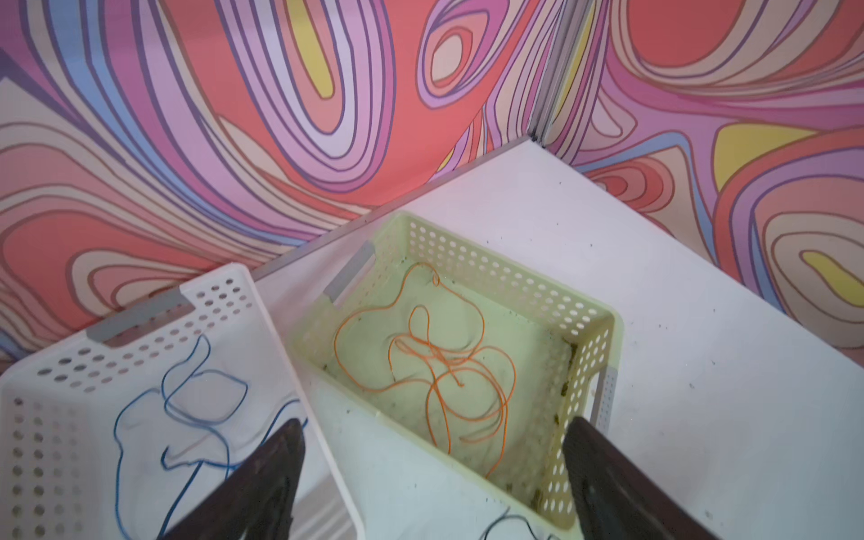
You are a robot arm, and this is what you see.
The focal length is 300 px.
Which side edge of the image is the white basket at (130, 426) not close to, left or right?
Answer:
Right.
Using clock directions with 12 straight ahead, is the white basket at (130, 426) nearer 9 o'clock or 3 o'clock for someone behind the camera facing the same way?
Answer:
9 o'clock.
